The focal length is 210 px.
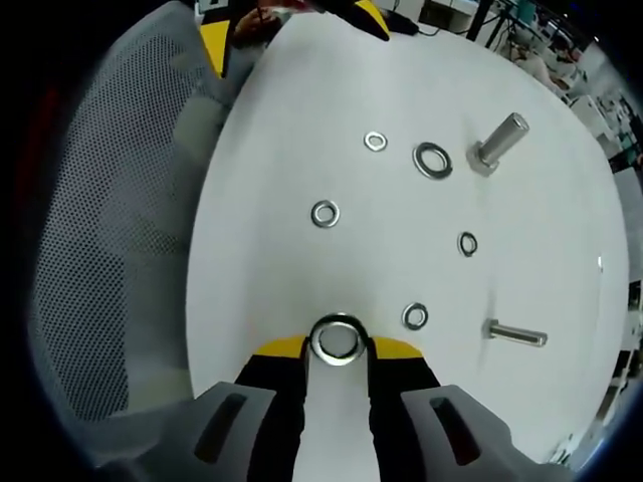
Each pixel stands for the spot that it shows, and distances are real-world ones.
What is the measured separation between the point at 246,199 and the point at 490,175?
0.21 meters

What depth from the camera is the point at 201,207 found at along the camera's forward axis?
0.490 ft

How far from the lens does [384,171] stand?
0.487 ft

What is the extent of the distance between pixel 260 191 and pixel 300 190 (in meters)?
0.03

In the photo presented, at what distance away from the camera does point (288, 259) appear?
0.14m

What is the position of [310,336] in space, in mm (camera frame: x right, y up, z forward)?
(-11, -58, 127)

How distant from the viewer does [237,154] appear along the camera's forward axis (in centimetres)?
15.6

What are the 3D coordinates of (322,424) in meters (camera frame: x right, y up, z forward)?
(-0.005, -0.134, 0.118)

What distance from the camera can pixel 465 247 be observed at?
0.14 meters

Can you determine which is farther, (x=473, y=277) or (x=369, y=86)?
(x=369, y=86)

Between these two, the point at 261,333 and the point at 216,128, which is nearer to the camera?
the point at 261,333

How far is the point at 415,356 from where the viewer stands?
0.08 m

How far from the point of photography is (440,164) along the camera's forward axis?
14.9 centimetres

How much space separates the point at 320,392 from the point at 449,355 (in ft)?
0.32

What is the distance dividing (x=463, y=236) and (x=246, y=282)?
0.16 m

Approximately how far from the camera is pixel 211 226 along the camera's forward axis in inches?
5.75
